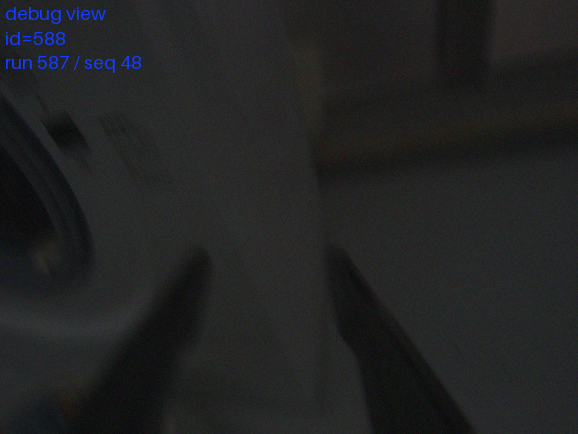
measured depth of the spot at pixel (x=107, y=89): 15.6 cm.
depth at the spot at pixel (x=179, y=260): 24.2 cm.
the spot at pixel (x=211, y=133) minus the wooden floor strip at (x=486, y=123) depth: -61.1 cm.
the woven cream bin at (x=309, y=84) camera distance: 85.1 cm.
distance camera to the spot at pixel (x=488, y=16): 86.0 cm.
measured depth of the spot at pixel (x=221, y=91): 21.3 cm.
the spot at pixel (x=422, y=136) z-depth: 85.0 cm.
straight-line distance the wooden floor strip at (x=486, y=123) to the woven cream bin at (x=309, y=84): 48.3 cm.
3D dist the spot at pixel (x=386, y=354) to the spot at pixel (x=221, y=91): 20.3 cm.
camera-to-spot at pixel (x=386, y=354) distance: 7.0 cm.
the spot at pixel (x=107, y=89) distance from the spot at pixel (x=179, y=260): 13.8 cm.
